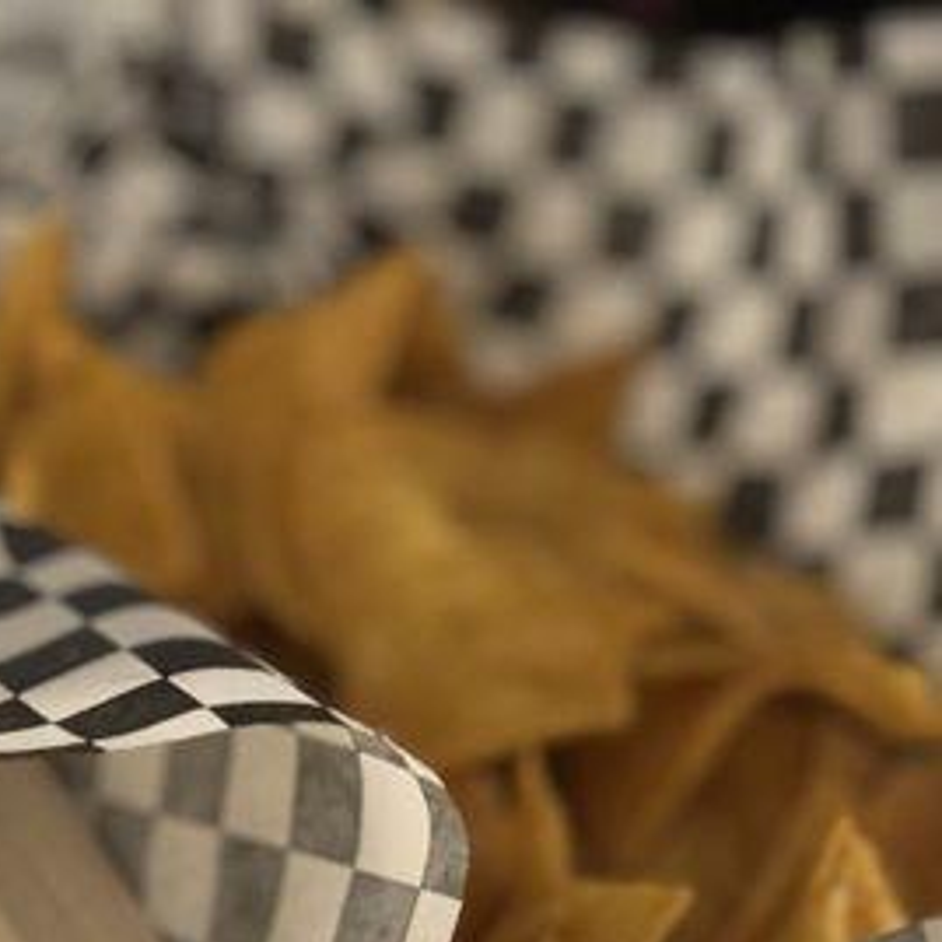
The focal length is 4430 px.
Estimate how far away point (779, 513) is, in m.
0.601
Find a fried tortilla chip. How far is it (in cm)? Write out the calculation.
Location: (439, 607)
Edge pixels: (288, 474), (586, 733)
Size in the image = sqrt((586 - 288)^2 + (733 - 474)^2) = 395 px
Physical size ≈ 4.8 cm
Distance = focal length * physical size / size in the image = 4430 * 4.8 / 395 = 53.8 cm
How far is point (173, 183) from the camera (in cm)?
60.0
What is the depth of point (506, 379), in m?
0.608
